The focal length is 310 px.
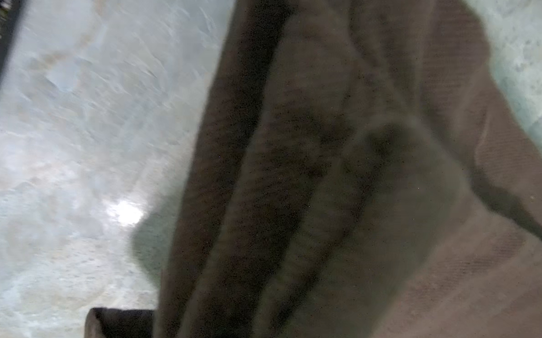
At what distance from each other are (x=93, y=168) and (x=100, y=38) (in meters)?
0.07

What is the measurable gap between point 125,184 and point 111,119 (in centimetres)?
3.7

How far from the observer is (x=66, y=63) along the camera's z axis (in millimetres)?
155

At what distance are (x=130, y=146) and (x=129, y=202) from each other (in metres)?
0.03

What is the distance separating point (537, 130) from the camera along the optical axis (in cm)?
20.6

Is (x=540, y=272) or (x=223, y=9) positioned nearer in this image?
(x=223, y=9)

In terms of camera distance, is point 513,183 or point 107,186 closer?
point 107,186

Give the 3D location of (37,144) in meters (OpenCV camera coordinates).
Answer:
(-0.135, -0.013, 0.164)

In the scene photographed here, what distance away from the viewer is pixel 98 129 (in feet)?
0.55

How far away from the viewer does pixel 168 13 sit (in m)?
0.16

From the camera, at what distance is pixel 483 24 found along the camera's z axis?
182mm

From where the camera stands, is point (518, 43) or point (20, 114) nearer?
point (20, 114)

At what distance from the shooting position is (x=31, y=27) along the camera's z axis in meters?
0.15

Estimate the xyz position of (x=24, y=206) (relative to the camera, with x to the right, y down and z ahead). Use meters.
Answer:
(-0.153, 0.022, 0.172)

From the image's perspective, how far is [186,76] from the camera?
0.546 ft

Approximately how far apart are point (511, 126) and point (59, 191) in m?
0.27

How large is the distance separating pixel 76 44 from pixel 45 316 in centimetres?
17.6

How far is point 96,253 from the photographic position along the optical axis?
188 mm

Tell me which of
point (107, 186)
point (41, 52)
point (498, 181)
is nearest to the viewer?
point (41, 52)

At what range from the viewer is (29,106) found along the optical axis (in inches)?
6.20

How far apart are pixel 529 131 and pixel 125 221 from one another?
252 mm

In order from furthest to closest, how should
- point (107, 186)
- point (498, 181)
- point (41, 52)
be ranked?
point (498, 181) → point (107, 186) → point (41, 52)

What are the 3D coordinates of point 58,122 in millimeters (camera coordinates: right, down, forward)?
(-120, -24, 162)
